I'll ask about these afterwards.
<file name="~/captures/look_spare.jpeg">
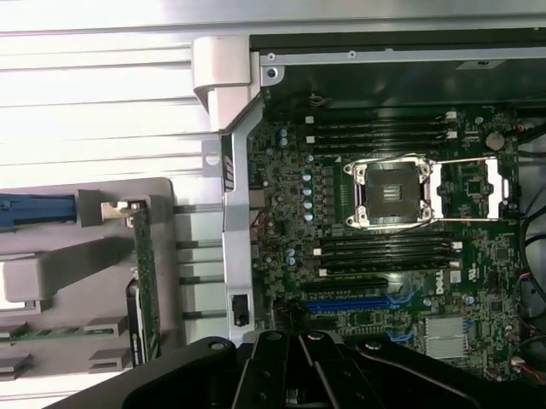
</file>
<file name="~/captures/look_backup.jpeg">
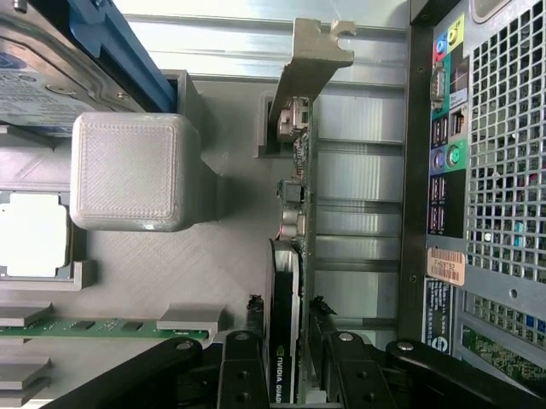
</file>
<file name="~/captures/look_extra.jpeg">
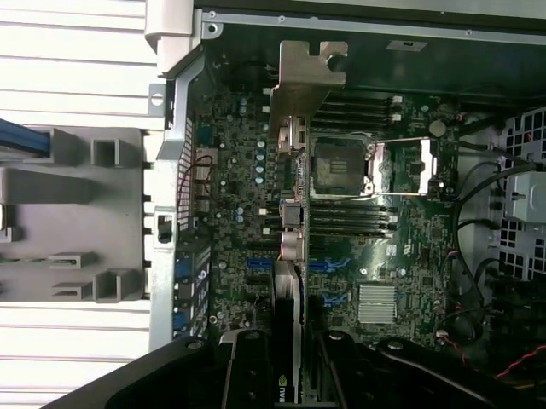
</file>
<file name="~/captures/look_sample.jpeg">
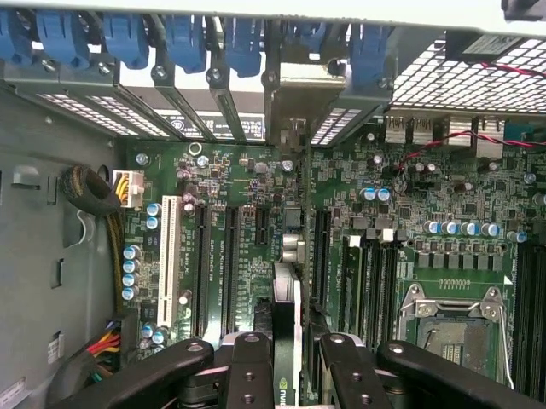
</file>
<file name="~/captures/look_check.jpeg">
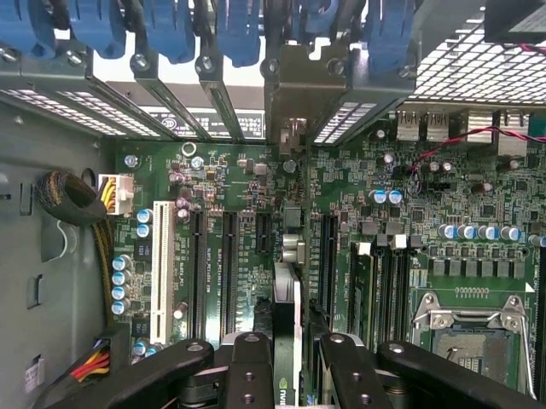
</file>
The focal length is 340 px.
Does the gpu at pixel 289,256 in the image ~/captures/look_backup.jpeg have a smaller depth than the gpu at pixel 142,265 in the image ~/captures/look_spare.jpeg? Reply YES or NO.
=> YES
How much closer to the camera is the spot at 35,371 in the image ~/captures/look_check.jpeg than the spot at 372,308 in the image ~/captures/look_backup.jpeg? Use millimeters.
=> 72
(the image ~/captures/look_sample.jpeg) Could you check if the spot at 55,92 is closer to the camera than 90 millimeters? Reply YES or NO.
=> NO
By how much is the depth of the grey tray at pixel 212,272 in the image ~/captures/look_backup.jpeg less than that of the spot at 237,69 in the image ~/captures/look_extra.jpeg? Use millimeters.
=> 125
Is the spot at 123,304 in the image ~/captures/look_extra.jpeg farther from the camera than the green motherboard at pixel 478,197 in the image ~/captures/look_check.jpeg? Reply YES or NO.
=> YES
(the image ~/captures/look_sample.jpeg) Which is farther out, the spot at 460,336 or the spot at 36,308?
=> spot at 460,336
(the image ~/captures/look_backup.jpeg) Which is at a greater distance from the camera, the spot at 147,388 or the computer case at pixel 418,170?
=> computer case at pixel 418,170
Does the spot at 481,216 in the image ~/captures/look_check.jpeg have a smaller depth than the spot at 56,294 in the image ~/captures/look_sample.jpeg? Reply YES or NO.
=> NO
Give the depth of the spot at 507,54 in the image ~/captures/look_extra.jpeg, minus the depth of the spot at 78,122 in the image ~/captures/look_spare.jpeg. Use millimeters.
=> -95
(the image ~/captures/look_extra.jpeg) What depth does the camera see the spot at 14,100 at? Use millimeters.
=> 400
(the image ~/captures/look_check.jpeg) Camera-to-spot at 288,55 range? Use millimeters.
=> 102
